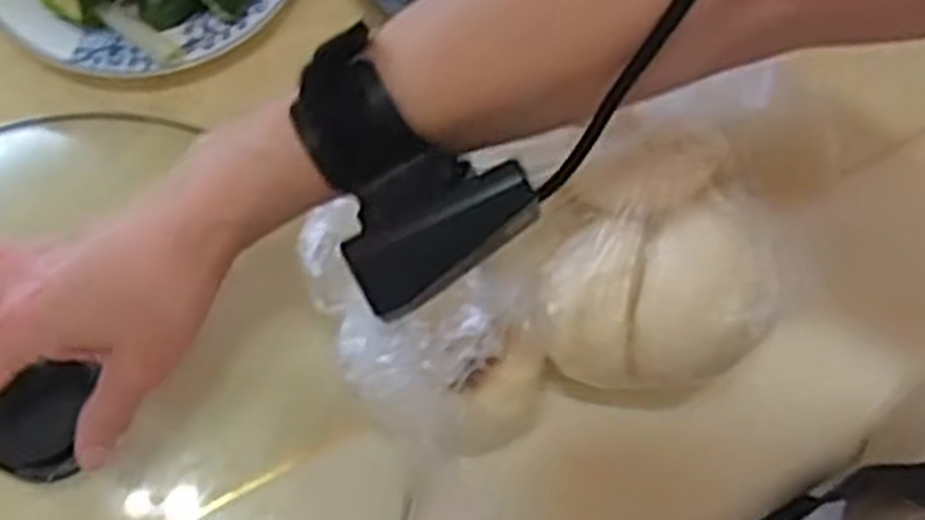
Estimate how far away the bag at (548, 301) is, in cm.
48.6
